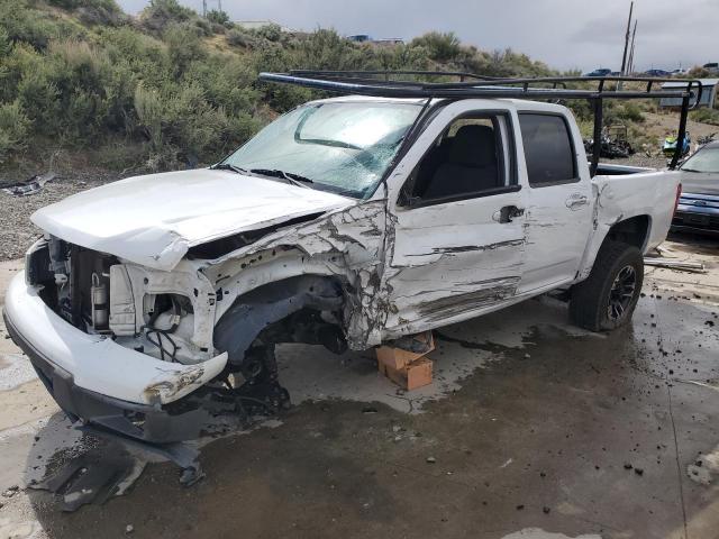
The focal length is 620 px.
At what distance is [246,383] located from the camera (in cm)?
351

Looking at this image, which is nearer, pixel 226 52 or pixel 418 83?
pixel 418 83

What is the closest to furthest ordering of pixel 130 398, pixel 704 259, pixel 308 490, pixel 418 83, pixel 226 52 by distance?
pixel 130 398
pixel 308 490
pixel 418 83
pixel 704 259
pixel 226 52

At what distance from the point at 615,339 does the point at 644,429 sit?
1.57m

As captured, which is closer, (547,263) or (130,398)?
(130,398)

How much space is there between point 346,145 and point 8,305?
2177mm

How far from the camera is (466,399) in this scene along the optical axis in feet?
13.8

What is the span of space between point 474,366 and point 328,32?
17.0 meters

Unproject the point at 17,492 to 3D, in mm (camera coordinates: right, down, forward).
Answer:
(-1715, 1118, 3123)

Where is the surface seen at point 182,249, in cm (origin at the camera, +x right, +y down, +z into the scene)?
(-77, -9, 272)

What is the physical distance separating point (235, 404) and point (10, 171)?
800 centimetres

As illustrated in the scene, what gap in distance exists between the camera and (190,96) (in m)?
12.0

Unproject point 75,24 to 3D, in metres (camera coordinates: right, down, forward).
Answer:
(-7.86, -6.80, 17.25)

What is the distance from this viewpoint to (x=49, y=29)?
1383 centimetres

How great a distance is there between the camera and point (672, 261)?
26.1 ft

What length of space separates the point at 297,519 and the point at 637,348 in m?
3.49

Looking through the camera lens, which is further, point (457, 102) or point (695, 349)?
point (695, 349)

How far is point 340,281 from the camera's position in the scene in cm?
348

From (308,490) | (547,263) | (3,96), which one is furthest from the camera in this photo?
(3,96)

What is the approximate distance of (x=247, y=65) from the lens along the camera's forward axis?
16.8 meters

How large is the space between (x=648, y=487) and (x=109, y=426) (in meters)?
2.77

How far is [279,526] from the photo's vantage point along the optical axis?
2.95 meters

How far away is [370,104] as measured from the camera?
14.1ft
